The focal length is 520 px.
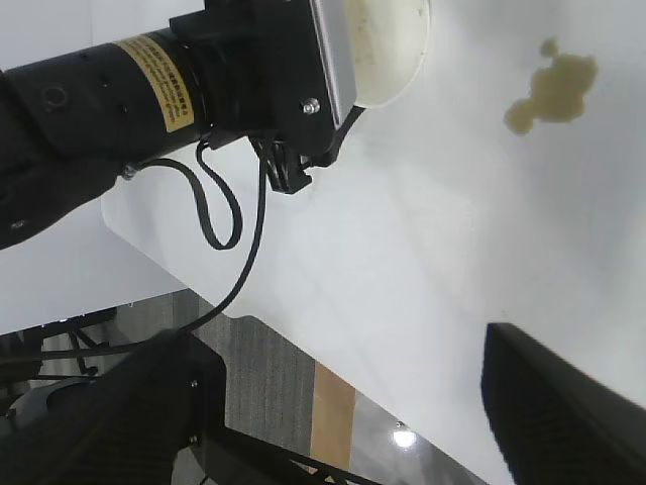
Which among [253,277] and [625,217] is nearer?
[625,217]

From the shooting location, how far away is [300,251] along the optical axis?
1.496 ft

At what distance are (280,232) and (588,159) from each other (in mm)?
269

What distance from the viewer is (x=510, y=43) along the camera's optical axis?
304 mm

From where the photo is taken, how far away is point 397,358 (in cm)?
39.1

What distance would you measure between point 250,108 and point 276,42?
3.3 centimetres

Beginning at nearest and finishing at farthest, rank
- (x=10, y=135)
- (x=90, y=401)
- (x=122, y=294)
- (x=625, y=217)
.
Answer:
(x=90, y=401)
(x=10, y=135)
(x=625, y=217)
(x=122, y=294)

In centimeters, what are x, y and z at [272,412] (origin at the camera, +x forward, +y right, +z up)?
(181.3, -18.9, -63.3)

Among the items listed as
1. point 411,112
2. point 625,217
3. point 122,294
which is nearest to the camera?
point 625,217

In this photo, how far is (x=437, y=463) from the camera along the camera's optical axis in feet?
1.356

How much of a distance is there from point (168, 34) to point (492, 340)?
18.4 cm

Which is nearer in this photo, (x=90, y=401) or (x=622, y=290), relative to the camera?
(x=90, y=401)

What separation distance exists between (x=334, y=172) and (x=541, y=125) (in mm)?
166

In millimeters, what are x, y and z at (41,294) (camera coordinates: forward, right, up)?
(895, -487, -109)

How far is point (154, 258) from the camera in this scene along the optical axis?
680 millimetres

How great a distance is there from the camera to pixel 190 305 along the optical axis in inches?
83.43

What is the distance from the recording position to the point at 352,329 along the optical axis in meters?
0.420

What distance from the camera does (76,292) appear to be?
0.929 meters

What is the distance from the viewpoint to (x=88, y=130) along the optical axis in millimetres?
192

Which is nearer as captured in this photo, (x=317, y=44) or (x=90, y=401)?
(x=90, y=401)

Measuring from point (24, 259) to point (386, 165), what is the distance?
72.4 centimetres

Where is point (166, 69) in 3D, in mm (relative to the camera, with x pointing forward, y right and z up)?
(212, -65, 66)

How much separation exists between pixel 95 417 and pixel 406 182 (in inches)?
12.08
